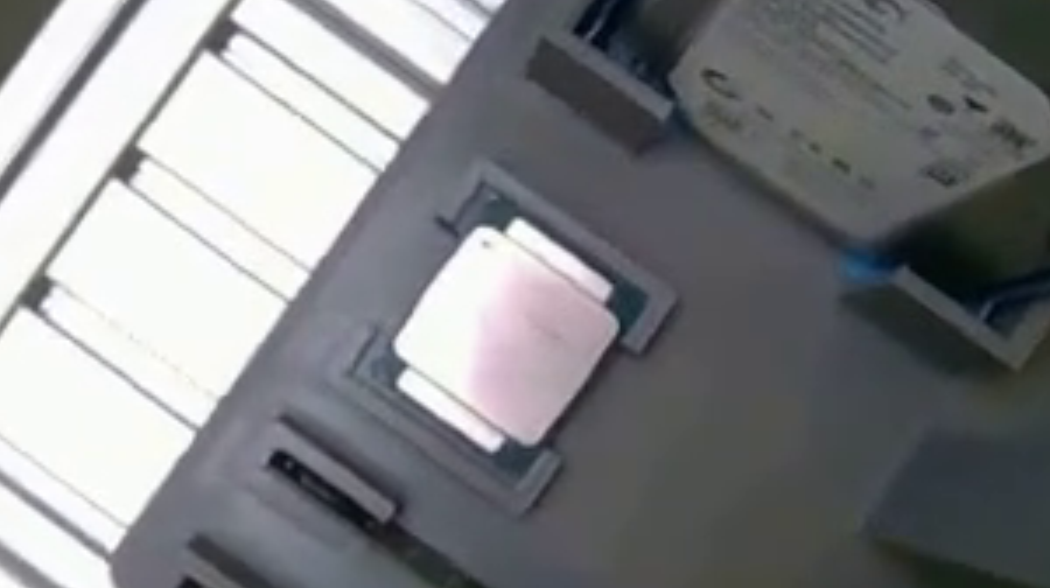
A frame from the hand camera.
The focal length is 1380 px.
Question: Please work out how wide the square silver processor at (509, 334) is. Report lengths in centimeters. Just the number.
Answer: 4.2

